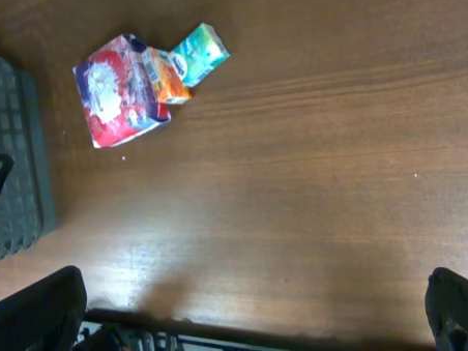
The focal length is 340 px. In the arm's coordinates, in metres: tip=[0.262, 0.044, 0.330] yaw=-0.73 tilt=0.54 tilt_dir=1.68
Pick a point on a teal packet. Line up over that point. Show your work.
Teal packet: pixel (199, 54)
Spot straight below the gripper: (367, 172)
Gap right in the image: about -0.216 m
Gap up in the image: about 0.153 m
Image right, in the arm's axes = (cos(yaw), sin(yaw)) = (cos(-0.73), sin(-0.73)) = (0.745, -0.667)
Image up, in the arm's axes = (-sin(yaw), cos(yaw)) = (0.667, 0.745)
Move = gap right * image right + gap up * image up = -0.216 * (0.745, -0.667) + 0.153 * (0.667, 0.745) = (-0.059, 0.258) m
New position = tip + move = (0.262, 0.044) + (-0.059, 0.258) = (0.203, 0.302) m
Length of the move = sqrt((-0.059)^2 + 0.258^2) = 0.265 m
Already lined up (within 0.02 m)? 0.265 >= 0.02, so no
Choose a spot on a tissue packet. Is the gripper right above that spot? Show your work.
Tissue packet: pixel (123, 111)
Spot straight below the gripper: (367, 172)
Gap right in the image: about -0.328 m
Gap up in the image: about 0.079 m
Image right, in the arm's axes = (cos(yaw), sin(yaw)) = (cos(-0.73), sin(-0.73)) = (0.745, -0.667)
Image up, in the arm's axes = (-sin(yaw), cos(yaw)) = (0.667, 0.745)
Move = gap right * image right + gap up * image up = -0.328 * (0.745, -0.667) + 0.079 * (0.667, 0.745) = (-0.192, 0.278) m
New position = tip + move = (0.262, 0.044) + (-0.192, 0.278) = (0.070, 0.322) m
Length of the move = sqrt((-0.192)^2 + 0.278^2) = 0.338 m
Lined up (within 0.02 m)? 0.338 >= 0.02, so no
